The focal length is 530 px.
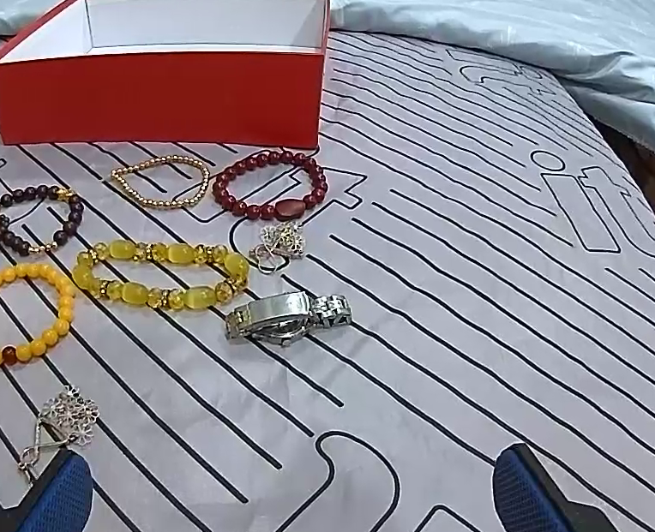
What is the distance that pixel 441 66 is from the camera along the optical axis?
45.6cm

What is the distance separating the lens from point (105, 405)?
19.9cm

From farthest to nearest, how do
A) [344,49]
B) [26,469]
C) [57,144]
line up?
1. [344,49]
2. [57,144]
3. [26,469]

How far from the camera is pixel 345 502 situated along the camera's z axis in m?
0.180

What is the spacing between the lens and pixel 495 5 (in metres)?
0.548

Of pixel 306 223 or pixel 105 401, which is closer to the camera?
pixel 105 401

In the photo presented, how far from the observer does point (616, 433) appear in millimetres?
207

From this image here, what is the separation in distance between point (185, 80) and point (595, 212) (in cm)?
27.2

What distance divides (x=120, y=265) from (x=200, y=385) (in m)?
0.085

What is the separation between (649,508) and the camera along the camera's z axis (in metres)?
0.181

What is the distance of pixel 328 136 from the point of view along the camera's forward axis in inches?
13.72

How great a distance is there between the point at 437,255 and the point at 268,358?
4.22 inches

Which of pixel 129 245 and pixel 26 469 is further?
pixel 129 245

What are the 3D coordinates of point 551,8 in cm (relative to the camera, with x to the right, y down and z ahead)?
(29.7, -34.4, 59.8)

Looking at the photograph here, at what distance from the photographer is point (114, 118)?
0.318m

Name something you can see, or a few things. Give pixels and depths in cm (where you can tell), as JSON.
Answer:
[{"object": "dark red bracelet", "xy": [269, 181]}, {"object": "silver watch", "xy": [286, 317], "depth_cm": 22.3}, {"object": "striped grey bedsheet", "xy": [462, 353], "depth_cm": 23.3}, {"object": "thin gold bead bracelet", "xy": [159, 181]}, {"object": "yellow crystal bracelet", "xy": [161, 271]}, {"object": "yellow bead bracelet", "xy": [15, 315]}]

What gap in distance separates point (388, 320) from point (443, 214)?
3.46 inches

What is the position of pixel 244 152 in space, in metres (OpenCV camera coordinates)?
(-0.051, -0.072, 0.328)
